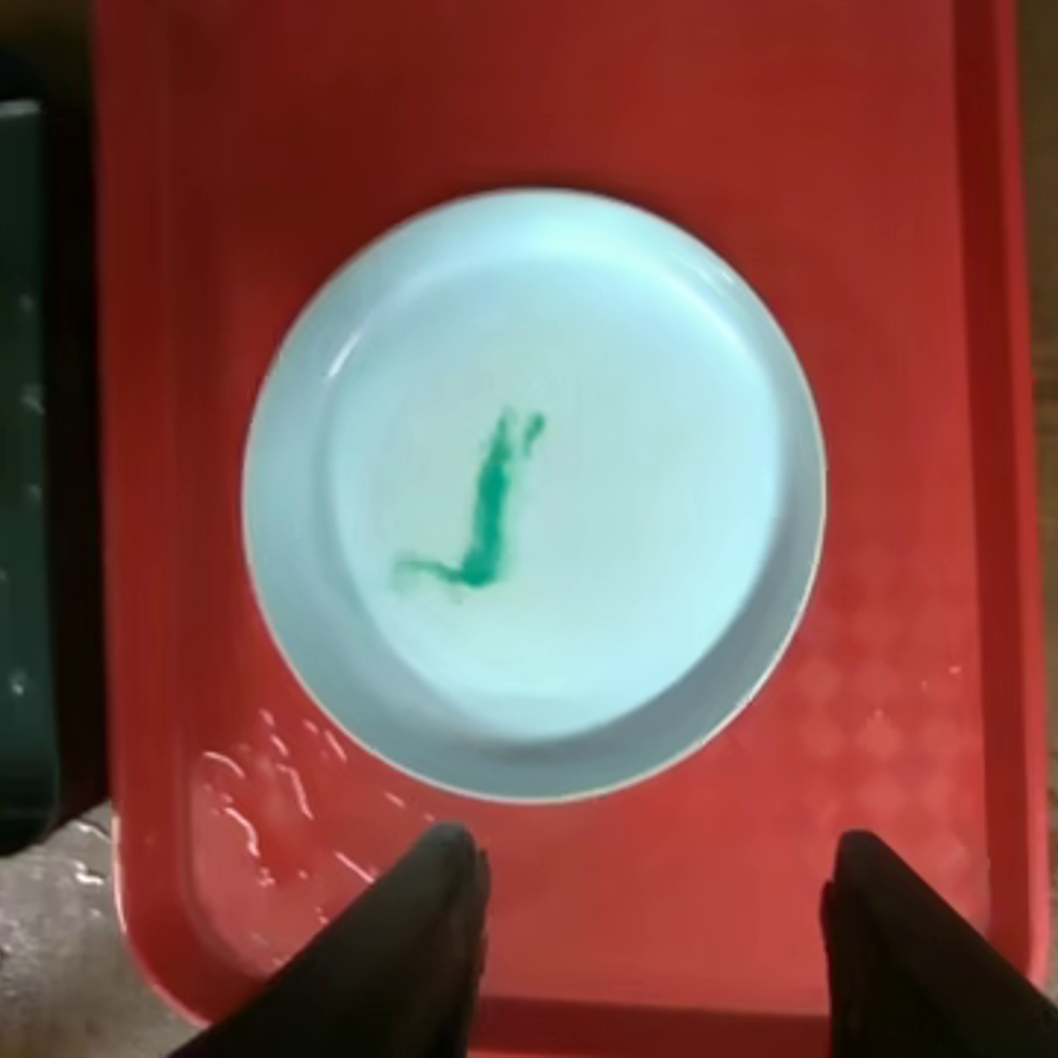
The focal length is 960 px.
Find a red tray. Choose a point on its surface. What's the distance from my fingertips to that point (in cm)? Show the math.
Where the fingertips would meet: at (644, 876), depth: about 9.5 cm
Red tray: at (789, 119), depth: about 29.9 cm
Forward = object depth - fingertip depth = 29.9 - 9.5 = 20.4 cm
Right of the fingertips: about 4.5 cm
Down from the fingertips: about -16.3 cm
Total distance = sqrt(forward^2 + right^2 + down^2) = sqrt(20.4^2 + 4.5^2 + (-16.3)^2) = 26.5 cm
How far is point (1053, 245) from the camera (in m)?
0.284
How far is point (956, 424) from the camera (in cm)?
28.7
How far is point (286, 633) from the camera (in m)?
0.309
